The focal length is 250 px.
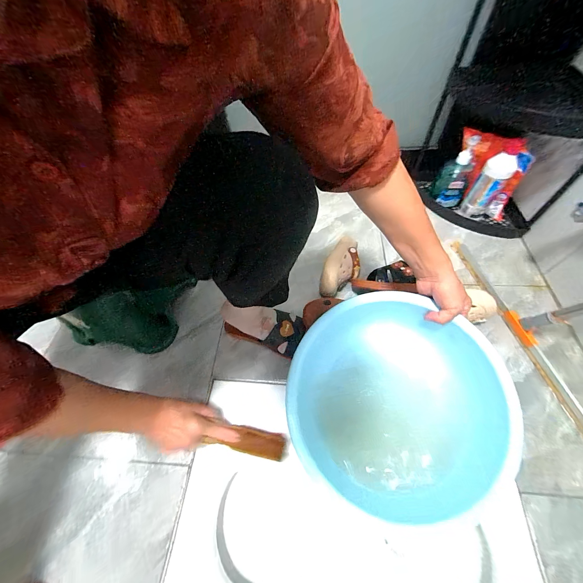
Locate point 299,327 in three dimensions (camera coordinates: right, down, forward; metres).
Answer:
(0.016, 0.076, 0.533)

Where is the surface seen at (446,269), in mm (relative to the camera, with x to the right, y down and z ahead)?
(227, -32, 372)

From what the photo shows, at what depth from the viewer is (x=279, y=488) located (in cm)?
49.3

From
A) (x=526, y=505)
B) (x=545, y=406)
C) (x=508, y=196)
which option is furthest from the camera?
(x=508, y=196)

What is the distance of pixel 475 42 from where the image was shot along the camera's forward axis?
55.9 centimetres

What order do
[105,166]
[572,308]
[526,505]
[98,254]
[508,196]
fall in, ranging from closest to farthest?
1. [105,166]
2. [98,254]
3. [526,505]
4. [572,308]
5. [508,196]

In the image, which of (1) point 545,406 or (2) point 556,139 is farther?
(2) point 556,139

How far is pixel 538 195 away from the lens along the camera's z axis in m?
0.632

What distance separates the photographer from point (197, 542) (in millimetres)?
412

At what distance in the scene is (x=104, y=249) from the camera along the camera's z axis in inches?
7.87

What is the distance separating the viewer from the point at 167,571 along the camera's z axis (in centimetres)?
38.4

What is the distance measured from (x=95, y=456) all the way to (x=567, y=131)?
1.179 m

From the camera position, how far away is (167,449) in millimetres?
380

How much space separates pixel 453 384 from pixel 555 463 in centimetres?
21.2

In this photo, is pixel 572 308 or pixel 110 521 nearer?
pixel 110 521

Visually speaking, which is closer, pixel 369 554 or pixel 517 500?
pixel 517 500

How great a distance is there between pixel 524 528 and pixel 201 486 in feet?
1.697

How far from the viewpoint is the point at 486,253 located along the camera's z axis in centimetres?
65.9

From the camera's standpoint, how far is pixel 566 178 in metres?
0.556

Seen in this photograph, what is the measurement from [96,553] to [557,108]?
124.7 cm

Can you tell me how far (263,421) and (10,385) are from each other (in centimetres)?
37.8

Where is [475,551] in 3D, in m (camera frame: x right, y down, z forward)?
(0.305, 0.431, 0.422)

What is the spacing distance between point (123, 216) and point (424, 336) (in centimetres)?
47.6
